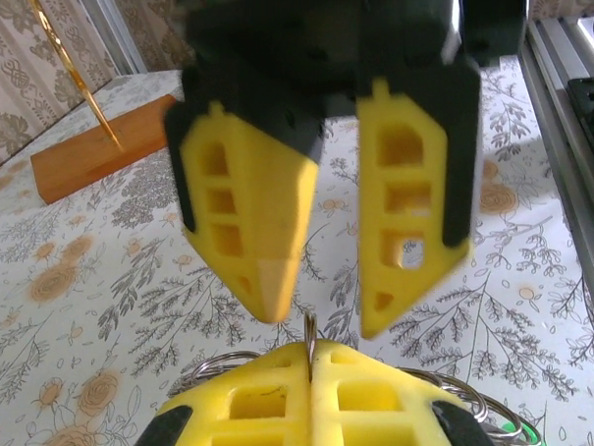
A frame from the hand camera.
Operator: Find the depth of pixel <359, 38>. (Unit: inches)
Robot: 3.2 inches
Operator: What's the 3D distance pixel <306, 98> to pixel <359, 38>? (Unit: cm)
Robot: 5.5 centimetres
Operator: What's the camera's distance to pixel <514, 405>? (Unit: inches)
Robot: 8.1 inches
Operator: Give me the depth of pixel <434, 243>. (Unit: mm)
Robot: 85 millimetres
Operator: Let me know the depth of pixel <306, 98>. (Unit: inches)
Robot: 5.3 inches
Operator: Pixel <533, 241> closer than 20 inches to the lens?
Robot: yes
